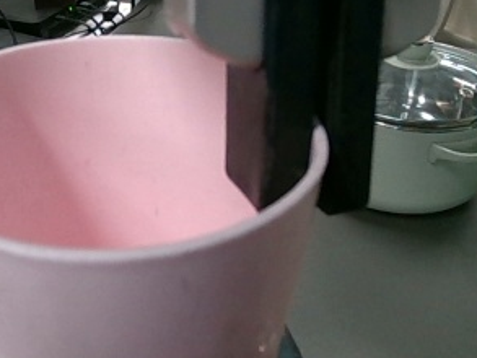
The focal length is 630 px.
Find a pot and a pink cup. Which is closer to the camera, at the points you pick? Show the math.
Pot: pixel (443, 98), depth ≈ 72.0 cm
Pink cup: pixel (106, 285), depth ≈ 7.5 cm
Depths: 7.5 < 72.0
Closer: pink cup
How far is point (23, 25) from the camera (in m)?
1.20
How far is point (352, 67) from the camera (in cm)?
10.5
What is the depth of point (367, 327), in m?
0.63
